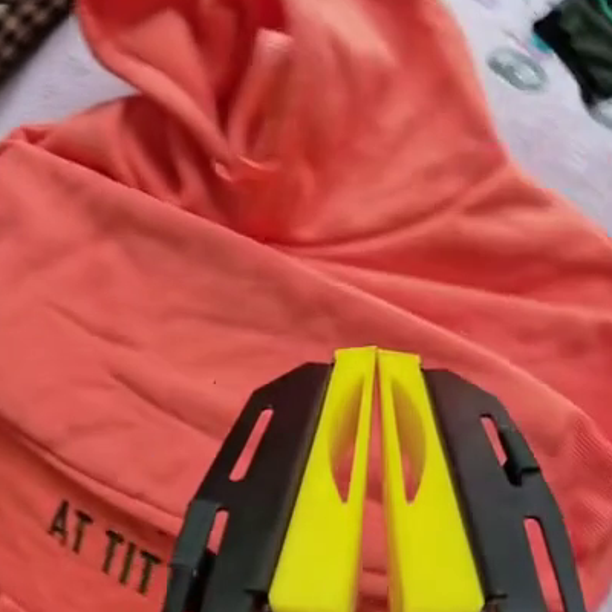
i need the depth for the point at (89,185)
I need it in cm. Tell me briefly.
26.1 centimetres.
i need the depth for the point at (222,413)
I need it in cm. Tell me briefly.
22.0 centimetres.
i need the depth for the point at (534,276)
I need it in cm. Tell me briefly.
20.8 centimetres.
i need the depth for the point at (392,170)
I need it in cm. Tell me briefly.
23.2 centimetres.
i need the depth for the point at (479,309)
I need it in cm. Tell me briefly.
21.0 centimetres.
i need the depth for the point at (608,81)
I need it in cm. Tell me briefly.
22.5 centimetres.
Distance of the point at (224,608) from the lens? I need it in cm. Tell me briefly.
Close to 5.5 centimetres.
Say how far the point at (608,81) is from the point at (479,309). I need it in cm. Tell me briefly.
19.7 centimetres
